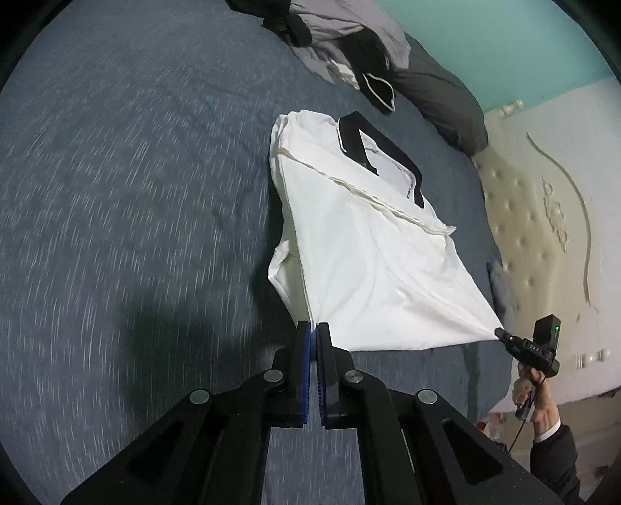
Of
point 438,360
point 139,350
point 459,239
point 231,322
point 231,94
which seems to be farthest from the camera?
point 459,239

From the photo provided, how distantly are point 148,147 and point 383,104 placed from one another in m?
0.62

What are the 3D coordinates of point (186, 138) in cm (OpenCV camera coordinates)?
(-12.9, -12.5, 19.6)

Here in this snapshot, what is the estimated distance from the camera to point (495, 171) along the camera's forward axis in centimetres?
96.6

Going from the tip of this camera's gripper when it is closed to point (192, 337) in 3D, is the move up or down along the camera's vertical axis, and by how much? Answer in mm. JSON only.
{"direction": "down", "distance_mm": 26}

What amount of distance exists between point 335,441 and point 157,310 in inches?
8.91

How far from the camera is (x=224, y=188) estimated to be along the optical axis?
0.21 metres

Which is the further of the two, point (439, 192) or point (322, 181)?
point (439, 192)

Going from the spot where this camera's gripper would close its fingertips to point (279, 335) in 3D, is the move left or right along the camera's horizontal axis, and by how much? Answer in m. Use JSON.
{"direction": "left", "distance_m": 0.030}

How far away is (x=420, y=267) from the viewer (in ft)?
0.87

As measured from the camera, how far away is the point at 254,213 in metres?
0.23

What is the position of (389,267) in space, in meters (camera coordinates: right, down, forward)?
(0.080, 0.006, 0.238)

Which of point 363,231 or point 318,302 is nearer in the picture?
point 318,302

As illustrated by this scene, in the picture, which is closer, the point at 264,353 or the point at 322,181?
the point at 264,353

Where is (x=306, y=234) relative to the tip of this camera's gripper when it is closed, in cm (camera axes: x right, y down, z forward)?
(-0.4, -5.6, 5.2)

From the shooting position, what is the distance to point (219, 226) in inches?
8.03

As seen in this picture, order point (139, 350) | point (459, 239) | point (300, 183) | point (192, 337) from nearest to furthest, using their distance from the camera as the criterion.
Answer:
1. point (139, 350)
2. point (192, 337)
3. point (300, 183)
4. point (459, 239)

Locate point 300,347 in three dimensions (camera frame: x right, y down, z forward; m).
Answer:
(-0.005, 0.035, 0.094)

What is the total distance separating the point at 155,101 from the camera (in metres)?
0.18

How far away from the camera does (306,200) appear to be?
0.672 ft

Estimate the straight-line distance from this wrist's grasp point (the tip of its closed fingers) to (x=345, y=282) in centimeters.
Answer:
6.5

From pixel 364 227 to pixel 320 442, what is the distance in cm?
23.2

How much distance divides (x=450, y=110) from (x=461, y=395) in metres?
1.09

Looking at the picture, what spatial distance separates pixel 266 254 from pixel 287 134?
138mm

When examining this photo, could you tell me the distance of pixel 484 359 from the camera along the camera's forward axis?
1.774ft

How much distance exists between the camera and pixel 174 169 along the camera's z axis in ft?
0.60

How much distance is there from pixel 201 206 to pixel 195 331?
11.0 centimetres
